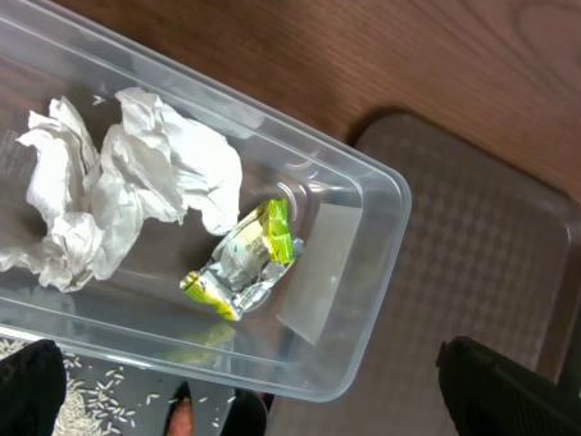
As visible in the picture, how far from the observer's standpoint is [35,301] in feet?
0.685

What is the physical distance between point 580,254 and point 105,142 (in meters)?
0.462

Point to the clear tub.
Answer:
(375,186)

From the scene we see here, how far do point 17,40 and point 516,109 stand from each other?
414mm

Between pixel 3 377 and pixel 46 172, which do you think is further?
pixel 46 172

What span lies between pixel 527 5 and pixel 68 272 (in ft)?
1.482

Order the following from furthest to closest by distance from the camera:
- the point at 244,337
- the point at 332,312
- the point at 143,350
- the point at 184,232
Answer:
1. the point at 244,337
2. the point at 184,232
3. the point at 332,312
4. the point at 143,350

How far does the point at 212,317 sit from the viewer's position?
11.41 inches

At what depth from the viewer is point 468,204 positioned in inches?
15.37

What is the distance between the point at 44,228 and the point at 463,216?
13.34 inches

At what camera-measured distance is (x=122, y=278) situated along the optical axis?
0.264 m

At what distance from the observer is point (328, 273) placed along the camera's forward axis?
27.2 cm

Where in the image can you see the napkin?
(131, 186)

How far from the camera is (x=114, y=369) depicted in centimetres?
26.5

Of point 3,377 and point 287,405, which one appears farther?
point 287,405

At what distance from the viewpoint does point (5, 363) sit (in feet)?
0.238

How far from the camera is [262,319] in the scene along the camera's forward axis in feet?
1.018

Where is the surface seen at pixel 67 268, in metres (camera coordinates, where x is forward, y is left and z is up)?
(0.217, 0.123, -0.028)

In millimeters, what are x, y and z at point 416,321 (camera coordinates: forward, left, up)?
(374, -108, -90)
